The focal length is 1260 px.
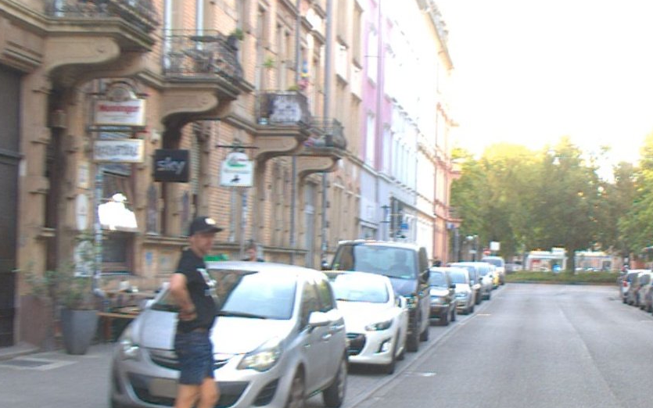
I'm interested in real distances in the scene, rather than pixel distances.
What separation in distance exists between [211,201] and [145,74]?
8.08 metres

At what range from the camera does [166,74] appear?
77.1 ft

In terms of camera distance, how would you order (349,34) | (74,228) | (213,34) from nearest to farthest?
(74,228), (213,34), (349,34)

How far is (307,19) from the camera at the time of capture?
37.3 meters

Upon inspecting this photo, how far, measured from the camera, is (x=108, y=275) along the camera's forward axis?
21.1 meters

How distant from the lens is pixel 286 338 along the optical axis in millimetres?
11291

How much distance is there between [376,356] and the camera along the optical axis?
18060 millimetres

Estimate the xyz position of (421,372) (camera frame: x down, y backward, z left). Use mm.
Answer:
(2478, -19359, -1459)

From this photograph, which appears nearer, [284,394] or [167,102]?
[284,394]

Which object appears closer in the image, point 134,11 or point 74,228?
point 74,228

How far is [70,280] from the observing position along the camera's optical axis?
1770cm

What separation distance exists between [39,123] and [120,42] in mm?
1566

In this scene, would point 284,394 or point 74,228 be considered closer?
point 284,394

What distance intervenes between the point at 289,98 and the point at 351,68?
1481 centimetres

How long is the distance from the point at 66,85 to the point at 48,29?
3.80 ft

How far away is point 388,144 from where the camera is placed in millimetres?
57450

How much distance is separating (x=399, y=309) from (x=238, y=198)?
1181cm

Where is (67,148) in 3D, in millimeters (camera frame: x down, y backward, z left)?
(-790, -19230, 3870)

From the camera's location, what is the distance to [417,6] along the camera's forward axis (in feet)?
233

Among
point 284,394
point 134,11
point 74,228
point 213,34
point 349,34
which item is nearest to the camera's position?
point 284,394

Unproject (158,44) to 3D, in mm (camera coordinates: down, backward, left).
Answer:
(-2746, -23146, 3025)

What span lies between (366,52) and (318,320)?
3898cm

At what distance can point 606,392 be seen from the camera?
16.0m
